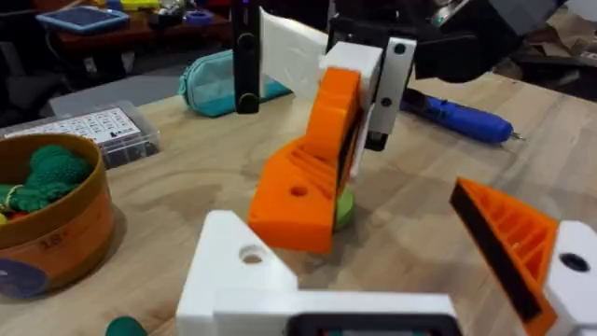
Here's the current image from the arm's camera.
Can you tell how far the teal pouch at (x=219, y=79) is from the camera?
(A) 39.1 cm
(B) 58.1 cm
B
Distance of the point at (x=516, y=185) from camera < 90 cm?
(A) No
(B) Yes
B
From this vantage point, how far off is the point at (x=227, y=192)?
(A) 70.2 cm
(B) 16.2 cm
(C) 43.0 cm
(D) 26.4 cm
C
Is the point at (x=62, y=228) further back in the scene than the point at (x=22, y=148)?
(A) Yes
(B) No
B
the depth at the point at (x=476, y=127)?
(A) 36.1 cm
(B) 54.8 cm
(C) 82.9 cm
B
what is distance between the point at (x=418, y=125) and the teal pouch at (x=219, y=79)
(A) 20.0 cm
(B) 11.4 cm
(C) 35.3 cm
C
